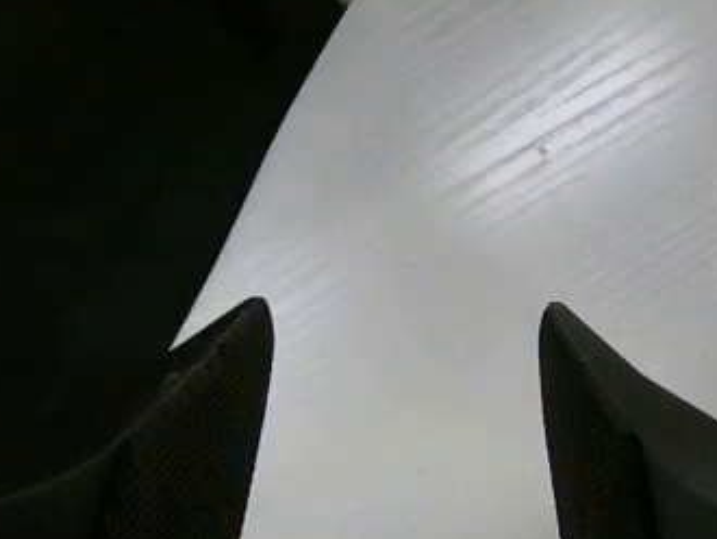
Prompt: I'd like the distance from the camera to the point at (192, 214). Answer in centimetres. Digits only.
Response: 23.9

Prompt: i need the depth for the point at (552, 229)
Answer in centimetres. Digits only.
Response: 26.4

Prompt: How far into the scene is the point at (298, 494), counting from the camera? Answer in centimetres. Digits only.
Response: 28.3

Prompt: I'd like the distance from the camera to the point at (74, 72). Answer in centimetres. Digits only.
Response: 21.9

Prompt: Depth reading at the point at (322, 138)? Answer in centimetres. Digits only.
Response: 23.8

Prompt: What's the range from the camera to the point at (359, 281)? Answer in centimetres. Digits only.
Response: 25.8

